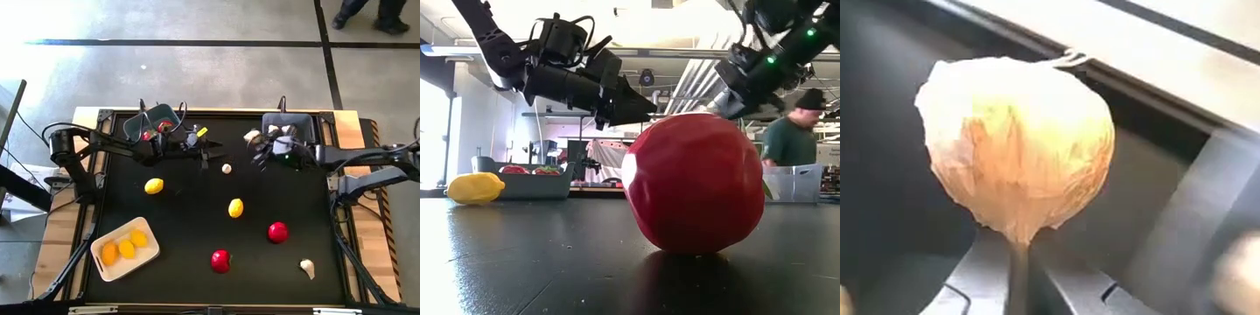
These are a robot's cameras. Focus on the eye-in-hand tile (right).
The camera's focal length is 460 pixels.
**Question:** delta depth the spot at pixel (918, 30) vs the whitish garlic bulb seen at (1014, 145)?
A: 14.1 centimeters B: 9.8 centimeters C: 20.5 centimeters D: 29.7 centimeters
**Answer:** D

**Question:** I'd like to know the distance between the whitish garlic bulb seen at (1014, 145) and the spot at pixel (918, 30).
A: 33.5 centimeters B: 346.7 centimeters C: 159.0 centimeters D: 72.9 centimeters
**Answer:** A

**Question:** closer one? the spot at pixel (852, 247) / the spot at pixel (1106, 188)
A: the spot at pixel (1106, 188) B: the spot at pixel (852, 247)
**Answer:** B

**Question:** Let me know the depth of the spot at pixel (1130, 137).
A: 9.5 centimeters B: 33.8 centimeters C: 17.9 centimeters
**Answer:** B

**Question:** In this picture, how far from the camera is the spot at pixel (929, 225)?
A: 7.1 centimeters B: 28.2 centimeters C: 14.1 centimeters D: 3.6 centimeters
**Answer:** B

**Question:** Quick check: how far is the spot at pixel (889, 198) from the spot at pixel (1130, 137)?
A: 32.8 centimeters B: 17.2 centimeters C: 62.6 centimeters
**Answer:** B

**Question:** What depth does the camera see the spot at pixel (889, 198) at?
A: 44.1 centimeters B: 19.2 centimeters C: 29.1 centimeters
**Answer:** C

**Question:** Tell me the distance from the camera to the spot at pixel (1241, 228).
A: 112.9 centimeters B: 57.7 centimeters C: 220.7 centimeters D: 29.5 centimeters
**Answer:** D

